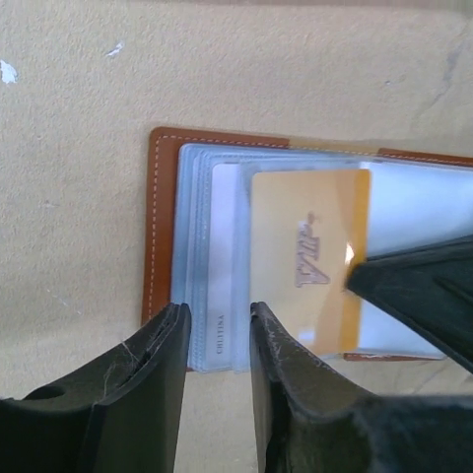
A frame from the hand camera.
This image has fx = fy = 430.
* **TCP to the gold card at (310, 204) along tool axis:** 0.048 m.
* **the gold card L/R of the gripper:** Right.
